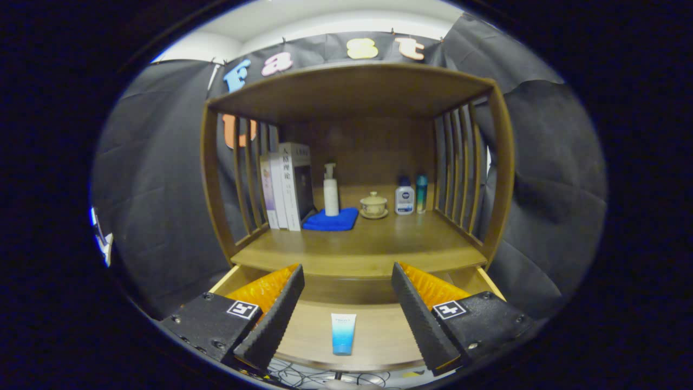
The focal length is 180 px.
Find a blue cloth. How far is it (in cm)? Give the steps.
Pixel: (318, 222)
Endpoints: (305, 221), (356, 218)
Size in the image = √((356 - 305)² + (221 - 218)²) = 51 px
Physical size ≈ 14.8 cm
Depth = focal length · physical size / size in the image = 180 · 14.8 / 51 = 52.2 cm
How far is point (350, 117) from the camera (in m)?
0.516
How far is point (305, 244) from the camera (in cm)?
39.2
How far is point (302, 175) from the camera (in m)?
0.511
